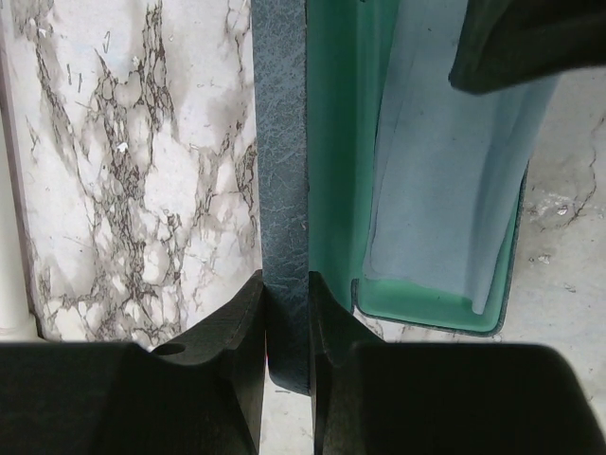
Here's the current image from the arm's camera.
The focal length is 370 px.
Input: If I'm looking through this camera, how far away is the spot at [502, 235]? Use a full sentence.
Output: Relative to the camera, the spot at [502, 235] sits at a depth of 6 in.
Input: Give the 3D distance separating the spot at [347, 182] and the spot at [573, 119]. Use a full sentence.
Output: The 3D distance between the spot at [347, 182] and the spot at [573, 119] comes to 4 in.
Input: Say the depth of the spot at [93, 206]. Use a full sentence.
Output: The distance from the camera to the spot at [93, 206] is 11 in.
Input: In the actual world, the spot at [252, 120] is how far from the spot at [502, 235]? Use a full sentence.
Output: A string stretched from the spot at [252, 120] to the spot at [502, 235] would measure 5 in.
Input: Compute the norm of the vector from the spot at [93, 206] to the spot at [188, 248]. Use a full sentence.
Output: Measured in 3D, the distance from the spot at [93, 206] to the spot at [188, 248] is 3 in.
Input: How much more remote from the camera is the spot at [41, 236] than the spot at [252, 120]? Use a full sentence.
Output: How much farther the spot at [41, 236] is than the spot at [252, 120] from the camera: 4 in.
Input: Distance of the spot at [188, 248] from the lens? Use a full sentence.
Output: The spot at [188, 248] has a depth from the camera of 10 in.
